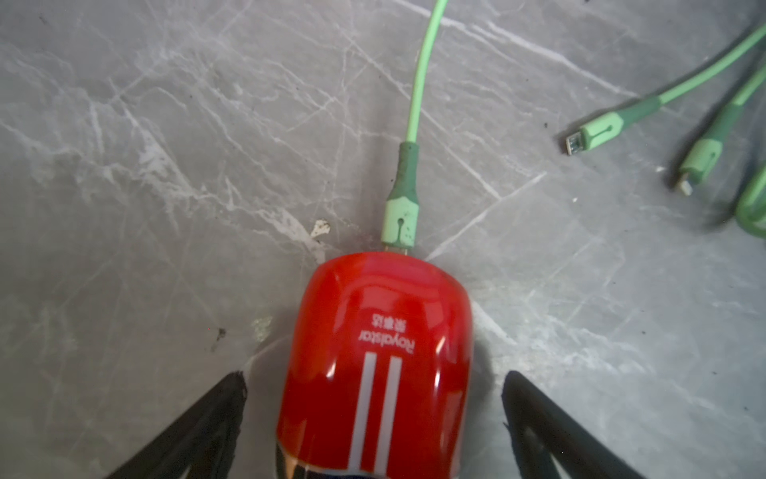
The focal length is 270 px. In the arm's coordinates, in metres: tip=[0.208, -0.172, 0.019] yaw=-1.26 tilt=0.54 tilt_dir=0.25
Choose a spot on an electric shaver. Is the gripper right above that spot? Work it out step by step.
Electric shaver: pixel (380, 331)
Where the gripper would land: (375, 386)
Gap right in the image ≈ 0.001 m
Gap up in the image ≈ 0.025 m
Image right, in the arm's axes = (cos(yaw), sin(yaw)) = (cos(-1.26), sin(-1.26)) = (0.306, -0.952)
Image up, in the arm's axes = (-sin(yaw), cos(yaw)) = (0.952, 0.306)
Move = gap right · image right + gap up · image up = 0.001 · (0.306, -0.952) + 0.025 · (0.952, 0.306) = (0.024, 0.007) m
Goal = tip + move = (0.208, -0.172) + (0.024, 0.007) = (0.232, -0.165) m
Length of the move = √(0.024² + 0.007²) = 0.025 m
Lined up (within 0.02 m)? 0.025 ≥ 0.02, so no
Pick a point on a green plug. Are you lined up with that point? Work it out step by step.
Green plug: pixel (399, 219)
Where the gripper would land: (375, 386)
Gap right in the image ≈ 0.010 m
Gap up in the image ≈ 0.056 m
Image right, in the arm's axes = (cos(yaw), sin(yaw)) = (cos(-1.26), sin(-1.26)) = (0.306, -0.952)
Image up, in the arm's axes = (-sin(yaw), cos(yaw)) = (0.952, 0.306)
Move = gap right · image right + gap up · image up = 0.010 · (0.306, -0.952) + 0.056 · (0.952, 0.306) = (0.056, 0.008) m
Goal = tip + move = (0.208, -0.172) + (0.056, 0.008) = (0.264, -0.164) m
Length of the move = √(0.056² + 0.008²) = 0.057 m
Lined up (within 0.02 m)? 0.057 ≥ 0.02, so no
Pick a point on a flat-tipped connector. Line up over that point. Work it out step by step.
Flat-tipped connector: pixel (593, 133)
Where the gripper would land: (375, 386)
Gap right in the image ≈ 0.082 m
Gap up in the image ≈ 0.086 m
Image right, in the arm's axes = (cos(yaw), sin(yaw)) = (cos(-1.26), sin(-1.26)) = (0.306, -0.952)
Image up, in the arm's axes = (-sin(yaw), cos(yaw)) = (0.952, 0.306)
Move = gap right · image right + gap up · image up = 0.082 · (0.306, -0.952) + 0.086 · (0.952, 0.306) = (0.107, -0.052) m
Goal = tip + move = (0.208, -0.172) + (0.107, -0.052) = (0.315, -0.224) m
Length of the move = √(0.107² + (-0.052)²) = 0.119 m
Lined up already (within 0.02 m)? 0.119 ≥ 0.02, so no
